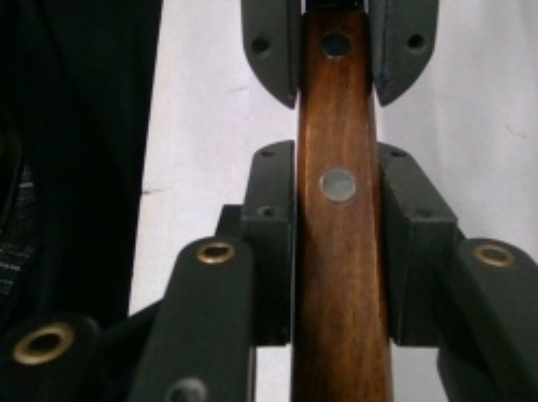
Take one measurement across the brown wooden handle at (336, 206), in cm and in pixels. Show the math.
Real span ≈ 1.2 cm
Endpoints: (300, 206), (377, 206)
Apparent span = 377 - 300 = 77 px
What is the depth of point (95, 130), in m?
0.229
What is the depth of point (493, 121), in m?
0.139
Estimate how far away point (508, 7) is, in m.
0.153
